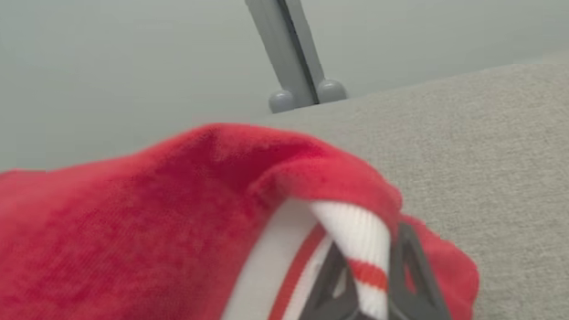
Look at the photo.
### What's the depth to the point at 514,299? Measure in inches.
5.5 in

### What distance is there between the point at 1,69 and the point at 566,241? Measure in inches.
30.5 in

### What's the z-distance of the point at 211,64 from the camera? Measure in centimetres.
66.9 cm

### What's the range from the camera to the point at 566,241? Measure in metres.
0.150 m

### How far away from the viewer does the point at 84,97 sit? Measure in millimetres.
731 mm

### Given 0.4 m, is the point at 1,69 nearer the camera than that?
No

